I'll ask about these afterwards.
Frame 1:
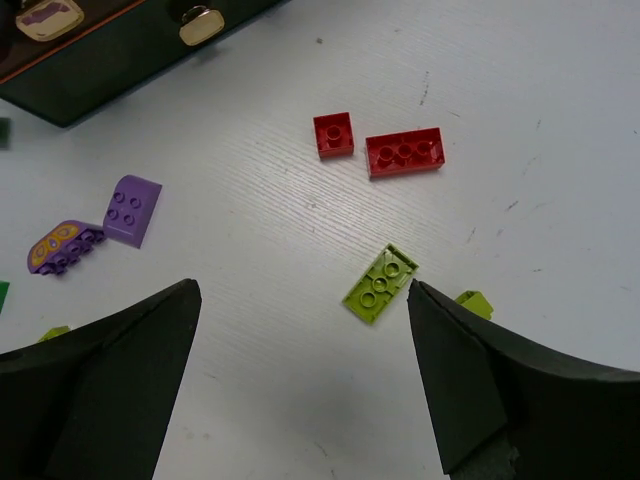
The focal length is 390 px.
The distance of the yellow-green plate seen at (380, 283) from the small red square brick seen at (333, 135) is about 13.5cm.
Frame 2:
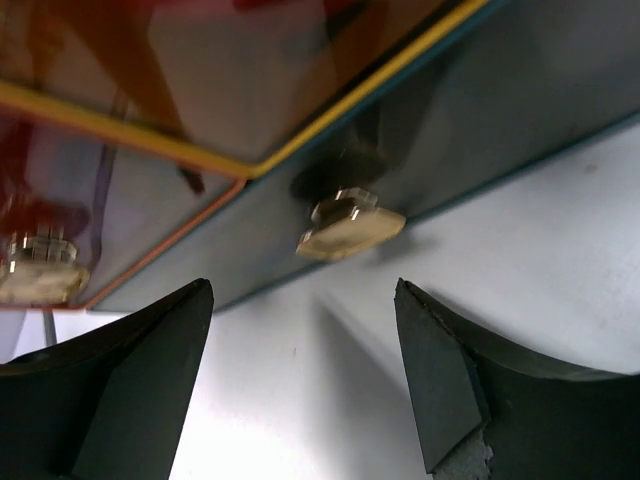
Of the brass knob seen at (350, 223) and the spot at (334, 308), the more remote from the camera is the spot at (334, 308).
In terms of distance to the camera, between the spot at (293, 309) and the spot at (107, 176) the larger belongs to the spot at (293, 309).
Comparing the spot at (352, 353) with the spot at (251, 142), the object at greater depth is the spot at (352, 353).
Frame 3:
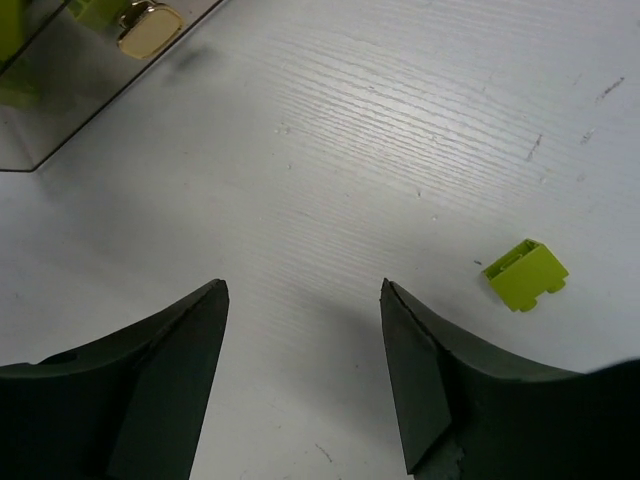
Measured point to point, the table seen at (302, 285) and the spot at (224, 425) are 12.4cm apart.
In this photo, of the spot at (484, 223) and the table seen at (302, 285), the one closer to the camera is the spot at (484, 223).
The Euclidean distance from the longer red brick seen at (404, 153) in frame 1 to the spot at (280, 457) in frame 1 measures 28.8cm.
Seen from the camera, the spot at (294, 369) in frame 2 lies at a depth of 21.2cm.
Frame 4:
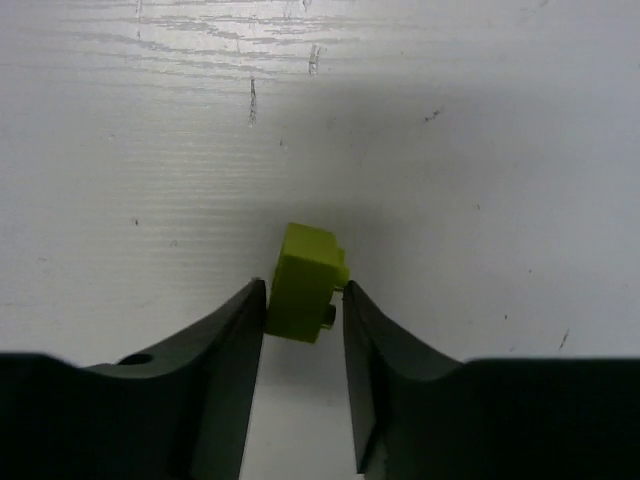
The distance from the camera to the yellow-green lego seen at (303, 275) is 12.7cm.
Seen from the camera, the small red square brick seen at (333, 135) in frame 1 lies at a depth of 34.4cm.
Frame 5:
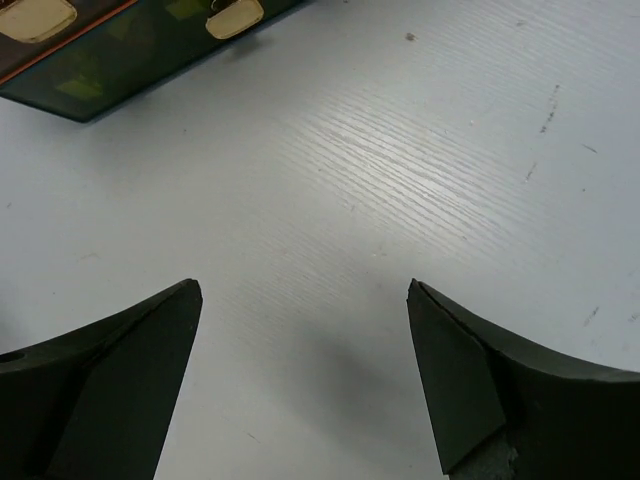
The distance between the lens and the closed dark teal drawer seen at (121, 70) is 28.3cm.
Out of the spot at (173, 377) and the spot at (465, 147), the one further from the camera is the spot at (465, 147).
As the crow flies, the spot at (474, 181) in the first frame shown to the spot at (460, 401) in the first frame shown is 29.0cm.
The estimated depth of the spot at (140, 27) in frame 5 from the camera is 24.7cm.
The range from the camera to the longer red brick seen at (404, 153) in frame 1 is 34.3cm.
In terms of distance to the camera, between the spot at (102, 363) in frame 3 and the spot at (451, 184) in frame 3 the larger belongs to the spot at (451, 184) in frame 3.
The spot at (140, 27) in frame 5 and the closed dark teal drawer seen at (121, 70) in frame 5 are 4.9cm apart.
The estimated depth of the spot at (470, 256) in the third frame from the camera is 22.4cm.
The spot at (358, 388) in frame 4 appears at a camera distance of 9.5cm.
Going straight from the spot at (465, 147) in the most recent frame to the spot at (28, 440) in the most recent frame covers 27.6cm.
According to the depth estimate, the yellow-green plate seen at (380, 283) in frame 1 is 33.4cm from the camera.
